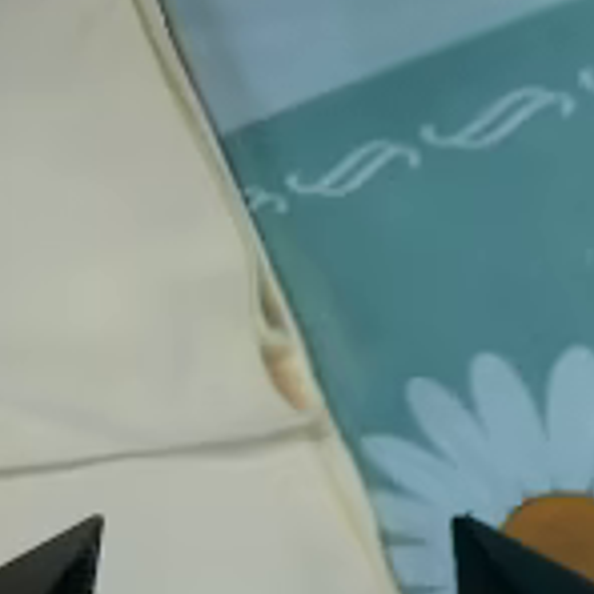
<question>What's the depth to the spot at x=42, y=491? Tell me briefly.</question>
<answer>Around 31.4 centimeters.</answer>
<question>Say which is nearer to the lens: the spot at x=182, y=543 or the spot at x=391, y=399. Tell me briefly.</question>
<answer>The nearer one is the spot at x=391, y=399.</answer>
<question>Distance of the spot at x=218, y=383 relative to the spot at x=66, y=351? Tell me briefly.</question>
<answer>They're about 5.1 centimeters apart.</answer>
<question>Estimate the distance from the camera to the spot at x=174, y=511. Tell me briefly.</question>
<answer>It's about 29.7 centimeters away.</answer>
<question>What's the as-the-crow-flies distance from the spot at x=42, y=491 to the spot at x=391, y=399? Tell me briefly.</question>
<answer>13.6 centimeters or so.</answer>
